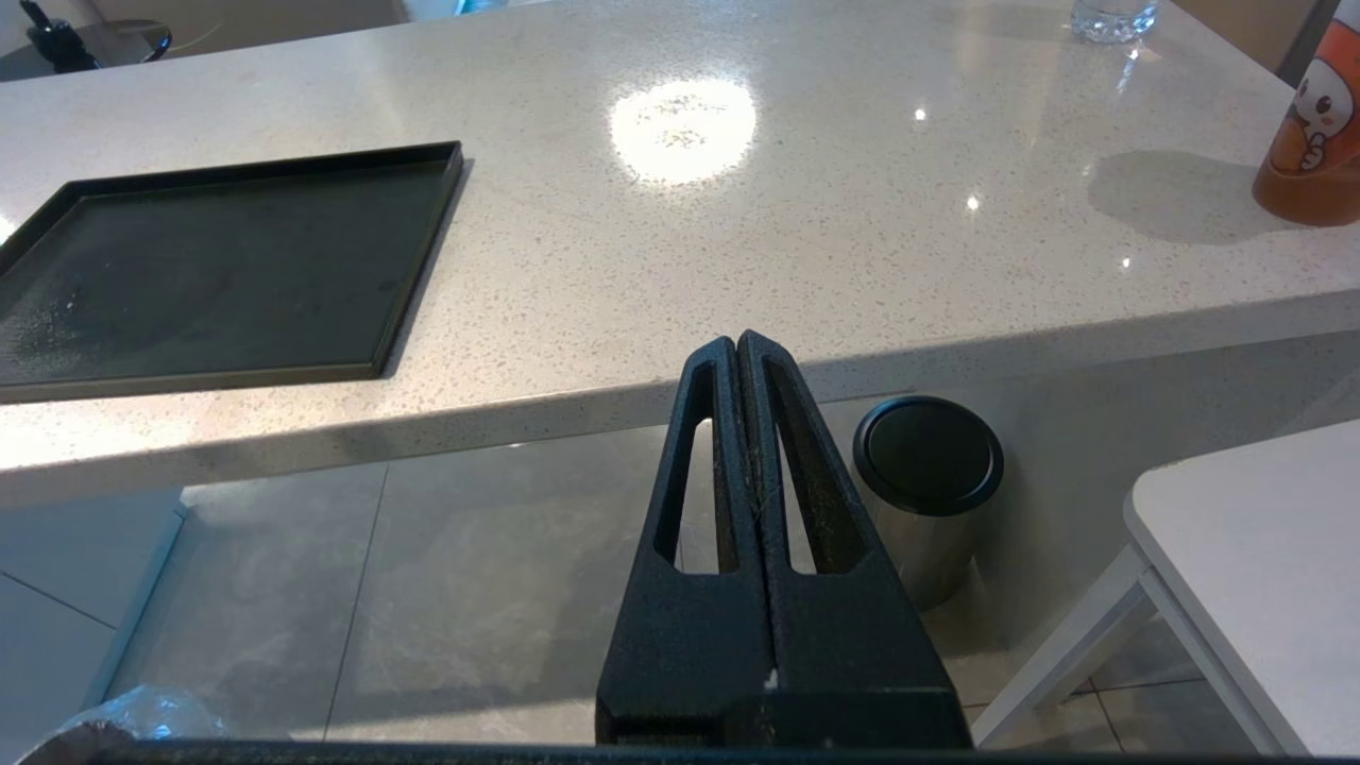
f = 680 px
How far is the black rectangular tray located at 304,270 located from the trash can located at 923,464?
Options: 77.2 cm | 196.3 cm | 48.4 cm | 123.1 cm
77.2 cm
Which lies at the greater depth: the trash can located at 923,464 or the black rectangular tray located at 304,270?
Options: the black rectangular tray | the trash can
the trash can
